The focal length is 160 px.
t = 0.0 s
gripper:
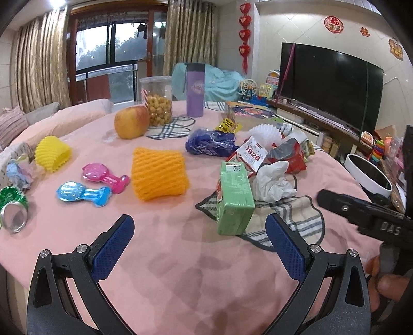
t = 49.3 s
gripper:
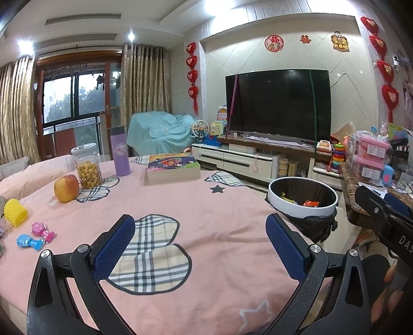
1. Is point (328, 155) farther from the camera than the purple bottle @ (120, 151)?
yep
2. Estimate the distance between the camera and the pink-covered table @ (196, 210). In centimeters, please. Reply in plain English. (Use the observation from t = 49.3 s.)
The pink-covered table @ (196, 210) lies at roughly 35.0 cm from the camera.
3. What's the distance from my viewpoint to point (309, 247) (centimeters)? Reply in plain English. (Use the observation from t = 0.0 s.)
Point (309, 247) sits 6.2 cm from the camera.
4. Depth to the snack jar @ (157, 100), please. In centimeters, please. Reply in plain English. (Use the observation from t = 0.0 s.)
The photo places the snack jar @ (157, 100) at a depth of 42.3 cm.
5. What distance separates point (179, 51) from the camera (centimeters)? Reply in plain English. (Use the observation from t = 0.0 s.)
The camera is separated from point (179, 51) by 207.7 cm.
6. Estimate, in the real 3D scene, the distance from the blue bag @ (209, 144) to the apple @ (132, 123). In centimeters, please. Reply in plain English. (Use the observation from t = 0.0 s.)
The distance of the blue bag @ (209, 144) from the apple @ (132, 123) is about 19.1 cm.
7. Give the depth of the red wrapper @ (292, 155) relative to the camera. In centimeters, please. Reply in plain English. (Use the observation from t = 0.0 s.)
In camera coordinates, the red wrapper @ (292, 155) has a depth of 23.6 cm.
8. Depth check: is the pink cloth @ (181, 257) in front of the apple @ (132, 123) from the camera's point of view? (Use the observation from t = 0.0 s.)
yep
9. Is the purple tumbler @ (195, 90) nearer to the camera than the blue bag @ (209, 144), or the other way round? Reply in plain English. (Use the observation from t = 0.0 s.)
Of the two, the blue bag @ (209, 144) and the purple tumbler @ (195, 90), the one nearest the camera is the blue bag.
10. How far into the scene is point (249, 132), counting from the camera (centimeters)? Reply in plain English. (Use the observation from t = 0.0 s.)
In camera coordinates, point (249, 132) has a depth of 30.3 cm.
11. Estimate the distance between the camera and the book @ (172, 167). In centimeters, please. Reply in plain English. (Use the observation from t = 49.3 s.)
The range from the camera to the book @ (172, 167) is 52.0 cm.
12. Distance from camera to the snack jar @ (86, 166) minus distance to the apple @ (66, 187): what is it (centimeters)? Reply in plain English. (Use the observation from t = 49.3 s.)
From the viewpoint, the snack jar @ (86, 166) is farther than the apple @ (66, 187) by approximately 10.6 cm.
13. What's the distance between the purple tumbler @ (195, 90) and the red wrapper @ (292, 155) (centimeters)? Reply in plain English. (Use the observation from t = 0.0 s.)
The distance separating the purple tumbler @ (195, 90) and the red wrapper @ (292, 155) is roughly 38.1 cm.
